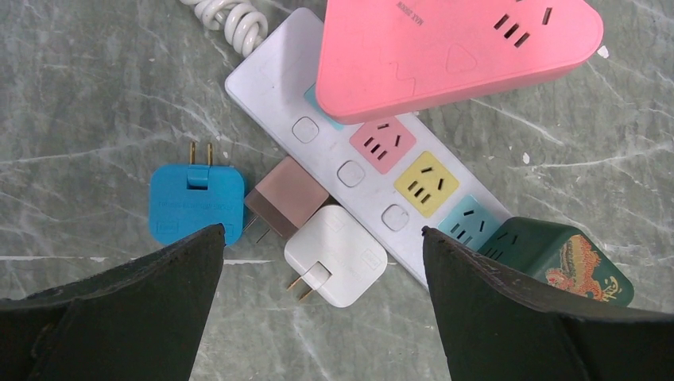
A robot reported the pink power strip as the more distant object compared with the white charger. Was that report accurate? no
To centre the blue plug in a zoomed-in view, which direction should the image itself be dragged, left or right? right
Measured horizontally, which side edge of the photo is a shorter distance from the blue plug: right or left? left
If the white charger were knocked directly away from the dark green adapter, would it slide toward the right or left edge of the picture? left
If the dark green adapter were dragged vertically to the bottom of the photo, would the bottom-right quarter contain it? yes
